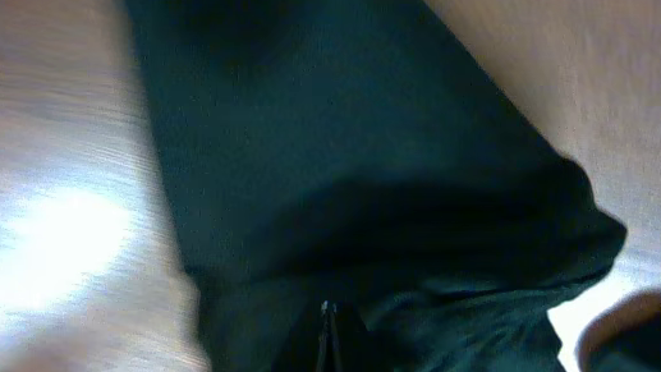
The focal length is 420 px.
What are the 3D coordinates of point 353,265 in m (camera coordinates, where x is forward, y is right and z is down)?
(0.289, 0.016, 0.055)

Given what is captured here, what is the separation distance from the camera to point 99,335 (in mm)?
360

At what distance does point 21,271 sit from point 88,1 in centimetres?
24.1

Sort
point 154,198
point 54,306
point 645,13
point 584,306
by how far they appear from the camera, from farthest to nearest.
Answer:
point 54,306 > point 154,198 > point 584,306 > point 645,13

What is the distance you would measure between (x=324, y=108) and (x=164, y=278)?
0.622ft

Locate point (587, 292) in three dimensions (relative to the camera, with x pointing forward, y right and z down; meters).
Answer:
(0.265, 0.163, 0.067)

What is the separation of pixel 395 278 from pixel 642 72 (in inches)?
7.51

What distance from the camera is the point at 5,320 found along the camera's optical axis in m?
0.380

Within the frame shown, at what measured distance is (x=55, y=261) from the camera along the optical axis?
35.4 cm

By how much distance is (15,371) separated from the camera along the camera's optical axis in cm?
39.0

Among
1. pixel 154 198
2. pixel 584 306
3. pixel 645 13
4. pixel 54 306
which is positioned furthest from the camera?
pixel 54 306

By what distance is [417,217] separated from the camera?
0.913 ft

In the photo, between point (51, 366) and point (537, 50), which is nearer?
point (537, 50)

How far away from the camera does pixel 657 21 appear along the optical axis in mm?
227

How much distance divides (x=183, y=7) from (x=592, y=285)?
1.066ft

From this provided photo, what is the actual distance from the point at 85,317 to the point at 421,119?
12.85 inches

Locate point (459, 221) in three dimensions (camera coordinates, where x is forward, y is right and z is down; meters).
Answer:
(0.272, 0.084, 0.023)

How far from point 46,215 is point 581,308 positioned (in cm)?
41.1

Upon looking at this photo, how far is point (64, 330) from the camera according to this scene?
1.205 ft

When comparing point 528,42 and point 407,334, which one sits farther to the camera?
point 407,334

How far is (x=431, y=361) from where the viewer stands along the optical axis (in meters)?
0.285

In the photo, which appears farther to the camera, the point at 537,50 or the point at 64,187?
the point at 64,187

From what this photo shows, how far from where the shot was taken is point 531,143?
254 millimetres
